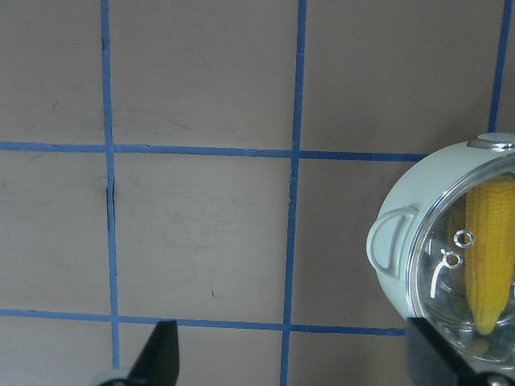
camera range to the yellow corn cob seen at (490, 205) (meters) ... 0.380
